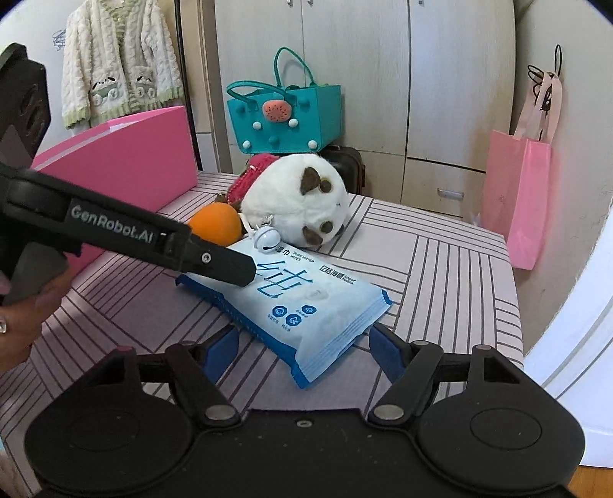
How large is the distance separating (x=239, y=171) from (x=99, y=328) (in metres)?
1.097

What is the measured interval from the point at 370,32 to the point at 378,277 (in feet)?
2.887

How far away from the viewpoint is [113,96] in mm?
790

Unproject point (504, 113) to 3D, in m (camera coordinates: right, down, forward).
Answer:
(0.644, -0.490, 0.642)

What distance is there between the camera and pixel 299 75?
0.821 meters

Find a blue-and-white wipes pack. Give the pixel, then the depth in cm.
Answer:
[299,302], 15.6 cm

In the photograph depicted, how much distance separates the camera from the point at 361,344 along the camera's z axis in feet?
0.518

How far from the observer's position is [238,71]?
86.8cm

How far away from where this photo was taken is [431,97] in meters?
0.718

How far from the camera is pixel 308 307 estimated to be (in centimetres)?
15.3

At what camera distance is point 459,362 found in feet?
0.257

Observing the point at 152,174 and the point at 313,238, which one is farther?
the point at 152,174

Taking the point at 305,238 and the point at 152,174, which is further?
the point at 152,174

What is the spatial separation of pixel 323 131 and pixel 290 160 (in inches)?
25.69

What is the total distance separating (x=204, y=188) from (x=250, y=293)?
0.234m

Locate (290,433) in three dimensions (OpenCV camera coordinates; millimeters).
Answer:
(-3, 33, 50)

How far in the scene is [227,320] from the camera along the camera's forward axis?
6.87 inches

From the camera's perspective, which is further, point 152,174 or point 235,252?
point 152,174
